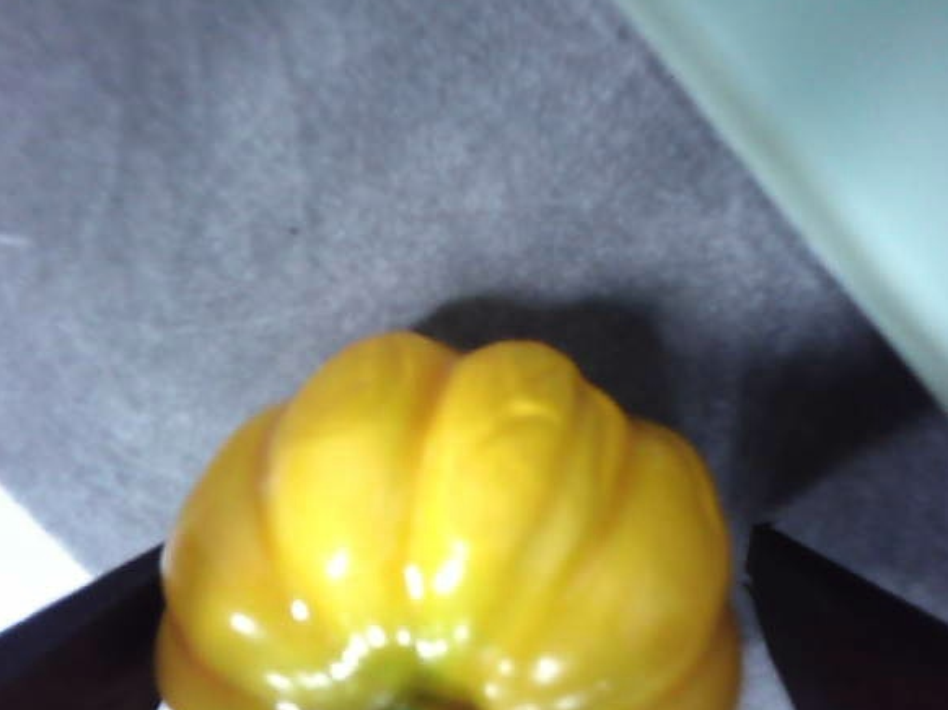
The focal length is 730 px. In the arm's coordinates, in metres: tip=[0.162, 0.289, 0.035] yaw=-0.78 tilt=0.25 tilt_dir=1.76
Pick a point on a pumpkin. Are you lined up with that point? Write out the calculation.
Pumpkin: at (455, 543)
Spot straight below the gripper: (481, 551)
Offset right in the picture ~ 0.004 m
Offset up in the picture ~ 0.020 m
Picture right, in the arm's axes = (cos(yaw), sin(yaw)) = (cos(-0.78), sin(-0.78)) = (0.711, -0.703)
Picture up, in the arm's axes = (-sin(yaw), cos(yaw)) = (0.703, 0.711)
Move = offset right * picture right + offset up * picture up = 0.004 * (0.711, -0.703) + 0.020 * (0.703, 0.711) = (0.017, 0.011) m
New position = tip + move = (0.162, 0.289) + (0.017, 0.011) = (0.179, 0.300) m
Length of the move = sqrt(0.017**2 + 0.011**2) = 0.02025 m
Lined up (within 0.02 m)? 0.02025 >= 0.02, so no
